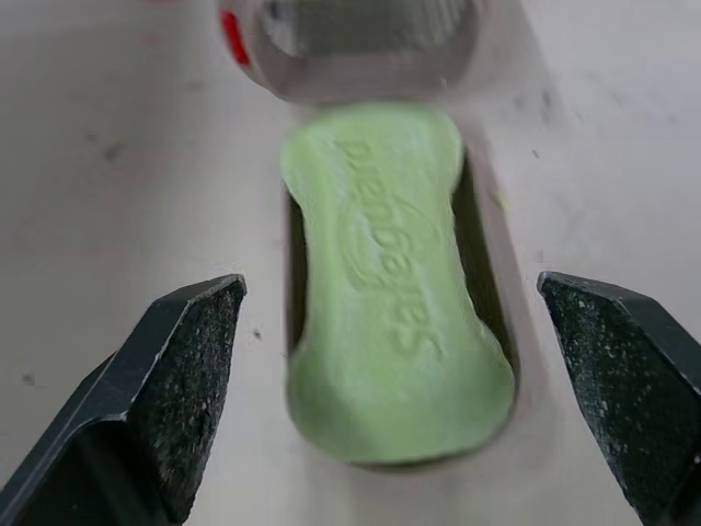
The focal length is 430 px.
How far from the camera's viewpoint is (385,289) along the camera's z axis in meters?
0.098

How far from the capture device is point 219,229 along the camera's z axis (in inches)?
5.14

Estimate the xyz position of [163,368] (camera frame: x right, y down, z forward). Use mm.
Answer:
(-28, 16, 63)

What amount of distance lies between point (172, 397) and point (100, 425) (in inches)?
0.47

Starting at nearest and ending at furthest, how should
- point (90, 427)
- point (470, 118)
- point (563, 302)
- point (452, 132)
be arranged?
point (90, 427) → point (563, 302) → point (452, 132) → point (470, 118)

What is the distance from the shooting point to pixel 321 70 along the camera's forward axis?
0.151m

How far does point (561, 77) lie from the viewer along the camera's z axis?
15.0cm

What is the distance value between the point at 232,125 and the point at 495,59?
0.317 feet

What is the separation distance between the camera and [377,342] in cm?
9.3

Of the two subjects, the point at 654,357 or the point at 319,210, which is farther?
the point at 319,210

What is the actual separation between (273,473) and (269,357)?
28 millimetres

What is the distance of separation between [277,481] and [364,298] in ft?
0.160

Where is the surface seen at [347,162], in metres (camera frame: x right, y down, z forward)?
(-0.001, -0.026, 0.113)

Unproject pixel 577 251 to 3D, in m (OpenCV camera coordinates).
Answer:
(0.067, -0.003, 0.125)

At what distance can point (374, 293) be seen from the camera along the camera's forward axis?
9.8 cm

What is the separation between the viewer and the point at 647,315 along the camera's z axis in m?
0.070

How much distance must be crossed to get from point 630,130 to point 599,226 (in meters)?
0.040

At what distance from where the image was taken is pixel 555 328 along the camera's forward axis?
96 mm

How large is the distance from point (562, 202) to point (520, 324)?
0.144ft

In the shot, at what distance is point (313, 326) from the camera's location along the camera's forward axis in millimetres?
99

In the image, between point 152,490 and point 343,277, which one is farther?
point 343,277

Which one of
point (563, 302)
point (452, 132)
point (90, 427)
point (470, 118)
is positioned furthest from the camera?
point (470, 118)

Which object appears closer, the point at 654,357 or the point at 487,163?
the point at 654,357
